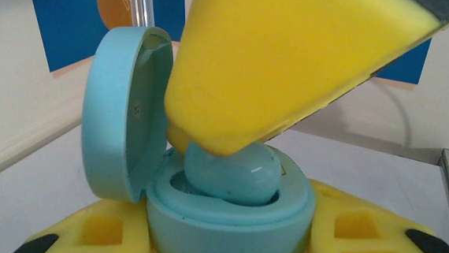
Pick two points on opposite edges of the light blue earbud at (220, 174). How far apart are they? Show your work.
Actual span ~ 2.0 cm
Edge pixels: (185, 174), (281, 174)
Span in the image = 281 - 185 = 96 px
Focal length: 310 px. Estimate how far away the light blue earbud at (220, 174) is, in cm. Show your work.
Distance from the camera = focal length * actual span / span in the image = 310 * 2.0 / 96 = 6.5 cm
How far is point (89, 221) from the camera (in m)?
0.07
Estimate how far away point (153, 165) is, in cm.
8.1
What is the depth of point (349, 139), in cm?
69.9
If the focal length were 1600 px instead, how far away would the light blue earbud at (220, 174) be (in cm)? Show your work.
Distance from the camera = focal length * actual span / span in the image = 1600 * 2.0 / 96 = 33.3 cm
